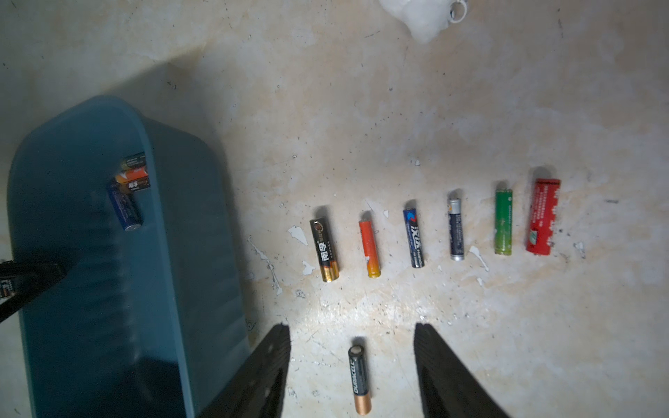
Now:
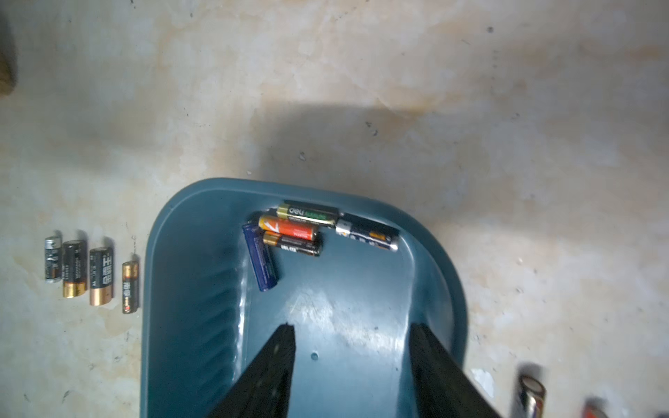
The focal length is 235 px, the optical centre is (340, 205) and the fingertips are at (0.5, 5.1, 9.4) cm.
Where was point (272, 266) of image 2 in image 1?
[132, 208]
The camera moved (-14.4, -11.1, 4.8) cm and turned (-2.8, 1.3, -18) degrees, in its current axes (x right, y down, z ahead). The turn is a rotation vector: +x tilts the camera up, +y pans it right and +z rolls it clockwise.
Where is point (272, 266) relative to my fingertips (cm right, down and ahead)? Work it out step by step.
Match in image 1: (132, 208)
Lens distortion: small
Without the rotation = (132, 208) rotated by (2.8, -1.3, 18) degrees = (132, 130)
Shift in x = 132 - 272 = -140 px
Pixels from centre = 132 - 340 = -208 px
Depth = (focal length * move right - pixels from centre * move ahead) / shift = (235 * (-14.4) - (-208) * 4.8) / (-140) = (-3384 - (-998.4)) / (-140) = -2385.6 / (-140) = 17.0 cm
Right of the camera ~ -5.0 cm
Down from the camera ~ 4.1 cm
From the fingertips = (right, down, depth) - fingertips = (-5.0, 4.1, 17.0) - (0.5, 5.1, 9.4) = (-5.5, -1.0, 7.6) cm
Would the fingertips close on that exact spot? no
